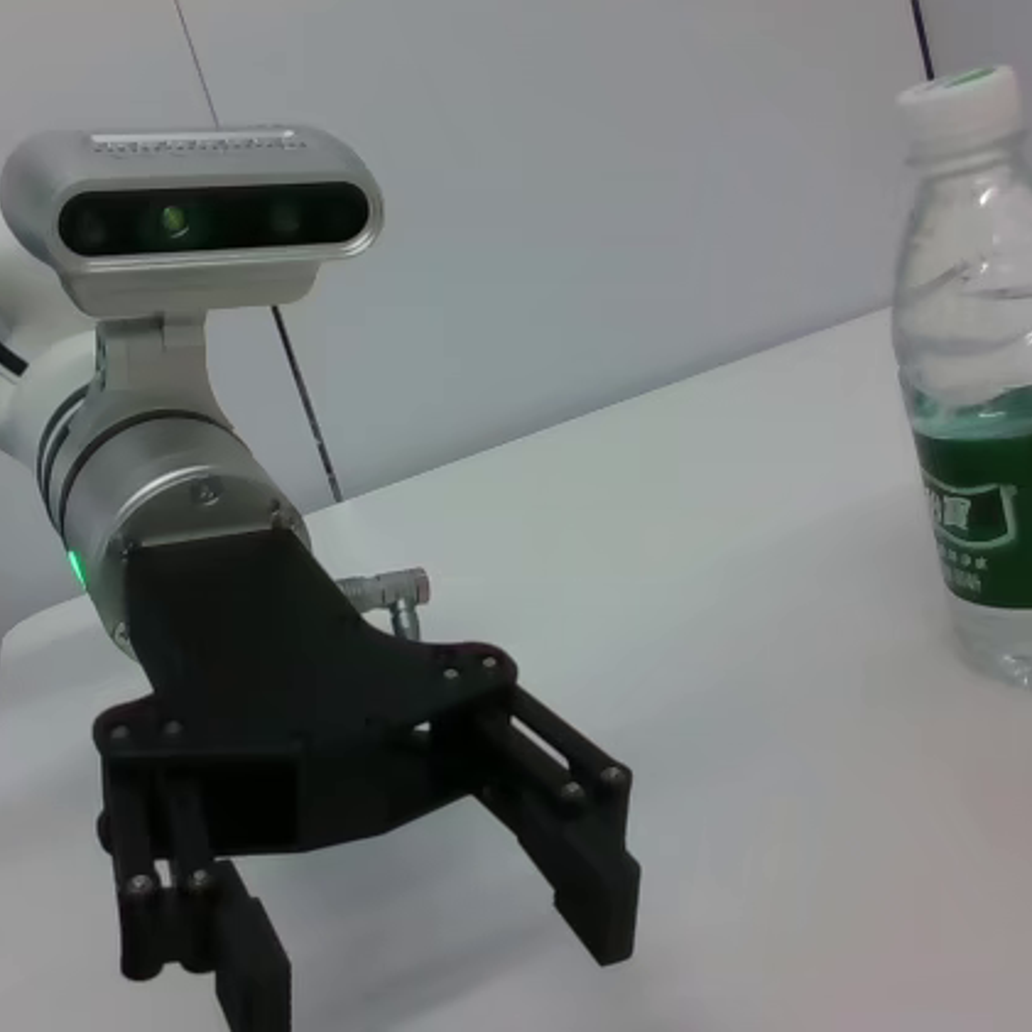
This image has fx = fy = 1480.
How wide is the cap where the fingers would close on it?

2.0 cm

